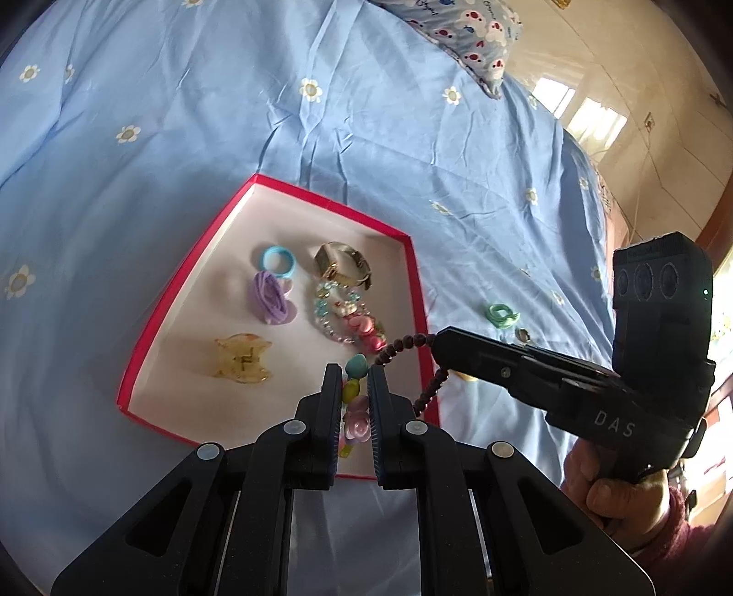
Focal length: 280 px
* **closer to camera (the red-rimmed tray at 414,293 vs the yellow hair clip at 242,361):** yellow hair clip
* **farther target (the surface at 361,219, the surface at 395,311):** surface at 361,219
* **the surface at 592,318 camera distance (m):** 0.566
